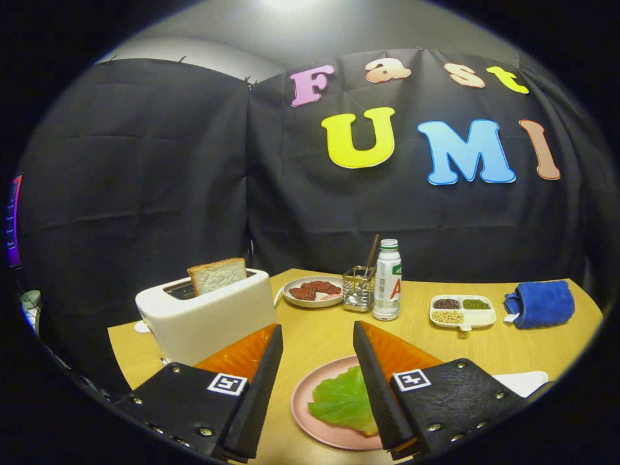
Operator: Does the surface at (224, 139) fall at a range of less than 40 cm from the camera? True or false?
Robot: false
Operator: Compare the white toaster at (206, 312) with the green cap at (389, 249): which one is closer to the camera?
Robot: The white toaster sits closer.
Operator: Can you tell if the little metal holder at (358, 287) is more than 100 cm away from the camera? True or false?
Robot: false
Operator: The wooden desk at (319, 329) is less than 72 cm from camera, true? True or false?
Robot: true
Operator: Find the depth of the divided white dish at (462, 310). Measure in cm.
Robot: It's 33.6 cm away.
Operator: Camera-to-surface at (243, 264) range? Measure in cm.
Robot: It's 31.0 cm away.
